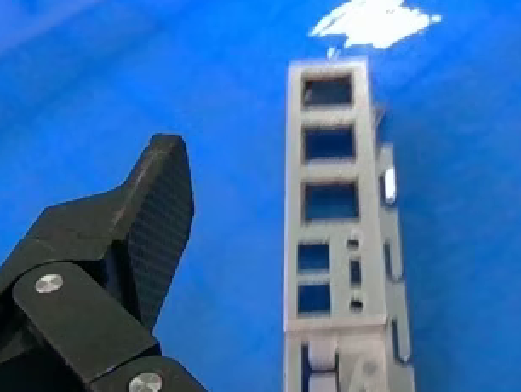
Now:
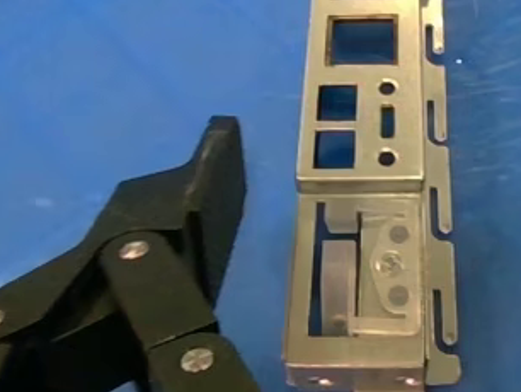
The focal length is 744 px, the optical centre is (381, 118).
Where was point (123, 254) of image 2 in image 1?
on the gripper
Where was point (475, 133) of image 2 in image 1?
[426, 269]
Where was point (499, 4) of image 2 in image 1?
[440, 152]
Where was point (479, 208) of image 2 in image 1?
[432, 335]
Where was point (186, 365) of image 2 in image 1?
on the gripper
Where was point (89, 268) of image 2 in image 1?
on the gripper
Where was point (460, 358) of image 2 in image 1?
out of view
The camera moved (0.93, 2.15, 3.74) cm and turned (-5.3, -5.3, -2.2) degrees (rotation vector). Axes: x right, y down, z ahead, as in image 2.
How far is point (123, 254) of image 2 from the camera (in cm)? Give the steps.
Same point in image 1: it moves with the camera, so can't triangulate
Depth: about 11.3 cm
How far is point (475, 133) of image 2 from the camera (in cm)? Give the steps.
Same point in image 1: (426, 269)
Lens distortion: small
Corrected for the turn = (426, 269) rotated by (5.3, 5.3, 2.2) degrees = (490, 202)
Disparity in y = 202 - 133 = 69 px
Pixels from centre = 202 - 118 = 84 px
Depth = (focal length * move down - pixels from centre * move ahead) / disparity = (744 * 2.15 - 84 * 3.74) / 69 = (1599.6 - 314.16) / 69 = 1285.44 / 69 = 18.6 cm
